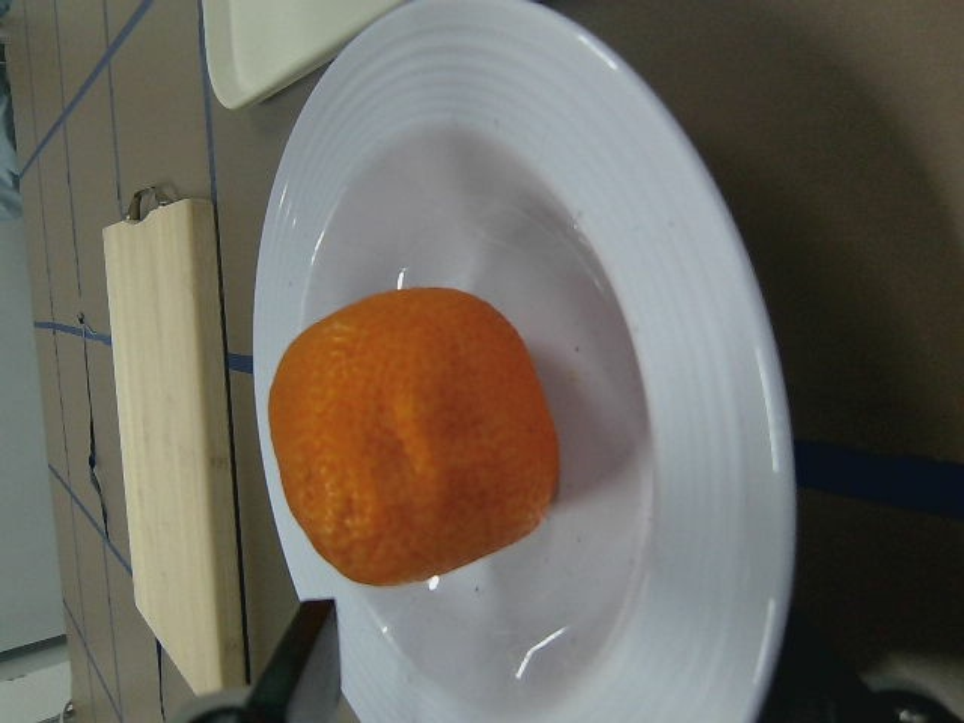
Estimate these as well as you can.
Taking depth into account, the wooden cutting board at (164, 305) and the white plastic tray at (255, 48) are nineteen centimetres apart.
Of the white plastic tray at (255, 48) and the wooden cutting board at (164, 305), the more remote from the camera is the wooden cutting board.
